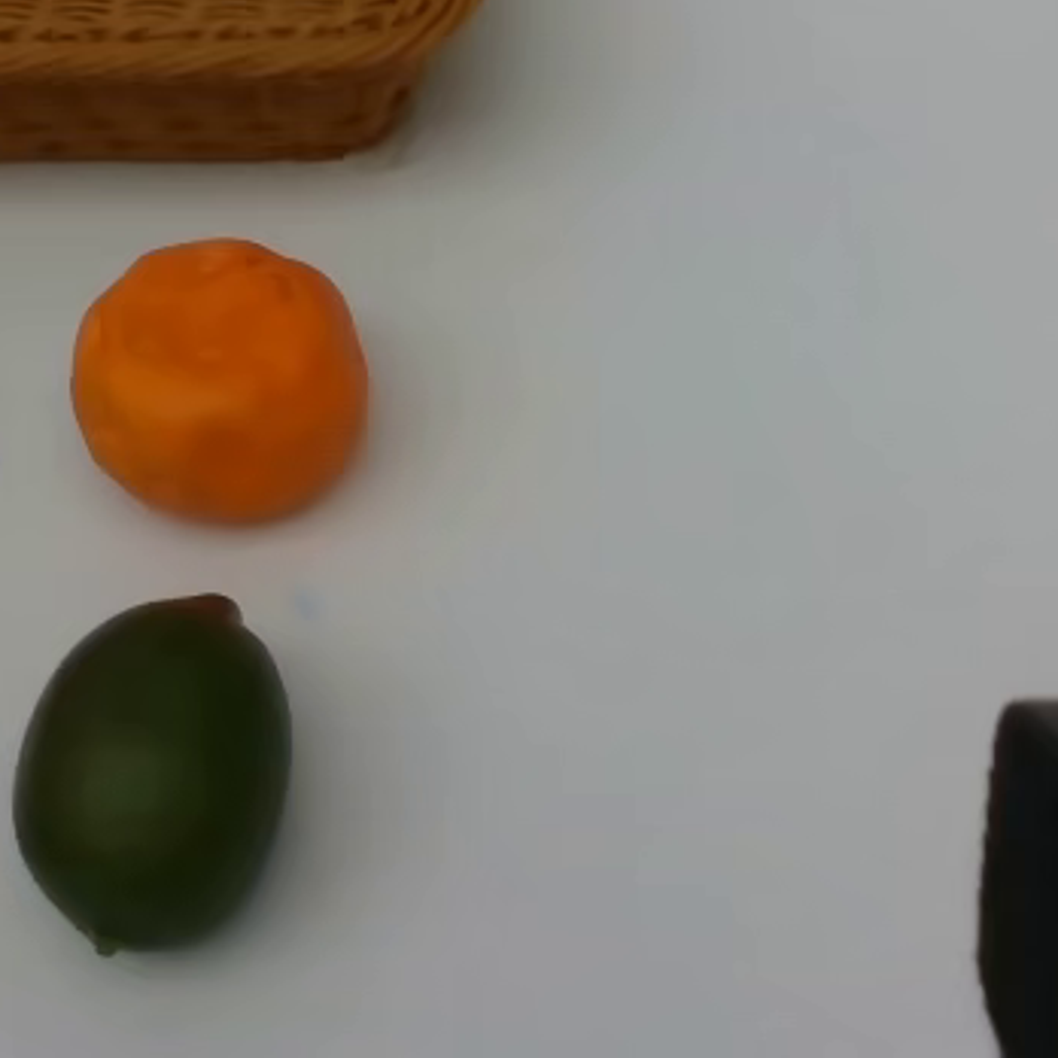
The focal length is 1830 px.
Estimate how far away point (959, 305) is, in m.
0.490
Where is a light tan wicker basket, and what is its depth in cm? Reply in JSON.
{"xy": [10, 101], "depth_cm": 53.0}
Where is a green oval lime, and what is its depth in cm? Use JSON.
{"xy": [156, 773], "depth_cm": 36.2}
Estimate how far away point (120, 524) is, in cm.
47.2
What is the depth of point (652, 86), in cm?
56.4
